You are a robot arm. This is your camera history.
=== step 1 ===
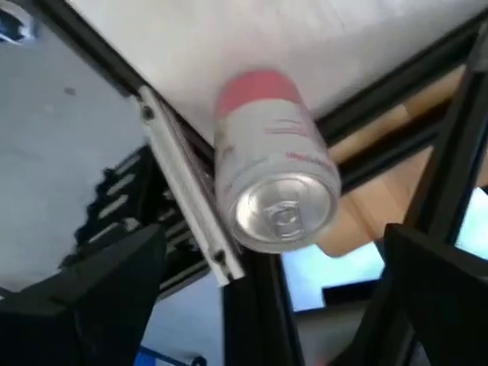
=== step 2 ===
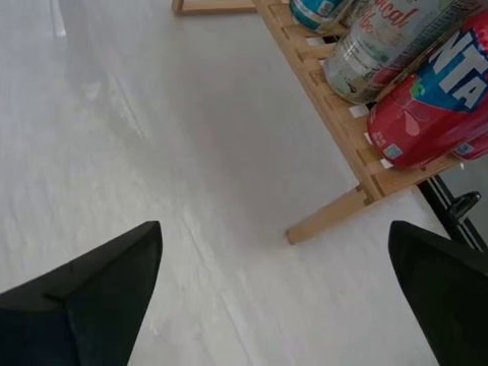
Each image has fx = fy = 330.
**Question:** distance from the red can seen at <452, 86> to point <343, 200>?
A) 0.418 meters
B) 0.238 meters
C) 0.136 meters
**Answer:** C)

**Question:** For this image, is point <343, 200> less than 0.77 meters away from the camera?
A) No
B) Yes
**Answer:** B)

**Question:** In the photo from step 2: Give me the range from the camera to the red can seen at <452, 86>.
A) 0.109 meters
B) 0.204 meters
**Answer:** B)

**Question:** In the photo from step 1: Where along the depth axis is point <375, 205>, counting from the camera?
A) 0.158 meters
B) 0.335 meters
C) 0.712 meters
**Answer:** B)

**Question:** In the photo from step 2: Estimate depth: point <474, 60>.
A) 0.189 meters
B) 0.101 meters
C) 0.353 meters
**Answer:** A)

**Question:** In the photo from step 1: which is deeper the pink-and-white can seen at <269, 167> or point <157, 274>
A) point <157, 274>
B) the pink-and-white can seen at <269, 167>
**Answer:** B)

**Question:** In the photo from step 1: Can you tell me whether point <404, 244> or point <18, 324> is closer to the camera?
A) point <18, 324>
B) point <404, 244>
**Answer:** A)

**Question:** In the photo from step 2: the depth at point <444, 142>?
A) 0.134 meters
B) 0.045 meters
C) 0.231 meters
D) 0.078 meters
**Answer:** C)

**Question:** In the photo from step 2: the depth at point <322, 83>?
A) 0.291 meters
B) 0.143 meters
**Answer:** A)

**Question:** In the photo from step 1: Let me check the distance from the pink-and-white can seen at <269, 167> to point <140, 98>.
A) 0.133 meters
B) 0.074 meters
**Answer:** A)

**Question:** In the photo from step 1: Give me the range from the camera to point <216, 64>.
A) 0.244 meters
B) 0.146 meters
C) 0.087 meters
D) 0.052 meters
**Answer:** A)

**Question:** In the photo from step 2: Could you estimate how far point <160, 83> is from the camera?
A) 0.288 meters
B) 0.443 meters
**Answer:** B)

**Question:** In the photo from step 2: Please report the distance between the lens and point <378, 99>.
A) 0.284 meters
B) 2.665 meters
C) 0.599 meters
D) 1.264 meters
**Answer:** A)

